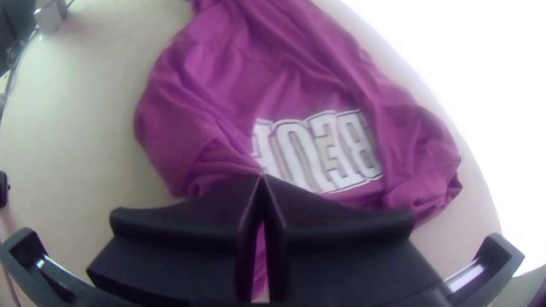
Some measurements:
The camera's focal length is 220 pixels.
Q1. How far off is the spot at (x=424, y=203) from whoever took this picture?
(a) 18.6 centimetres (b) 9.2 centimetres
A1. (a) 18.6 centimetres

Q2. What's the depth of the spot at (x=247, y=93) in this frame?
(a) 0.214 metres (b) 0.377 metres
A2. (a) 0.214 metres

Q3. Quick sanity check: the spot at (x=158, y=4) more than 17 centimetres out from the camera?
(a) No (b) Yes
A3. (b) Yes

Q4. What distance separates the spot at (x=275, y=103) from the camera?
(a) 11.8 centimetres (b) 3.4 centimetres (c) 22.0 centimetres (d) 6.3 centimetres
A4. (c) 22.0 centimetres

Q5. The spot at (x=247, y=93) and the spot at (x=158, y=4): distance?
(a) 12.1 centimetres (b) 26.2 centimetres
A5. (b) 26.2 centimetres

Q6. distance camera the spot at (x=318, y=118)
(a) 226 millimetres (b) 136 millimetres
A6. (a) 226 millimetres

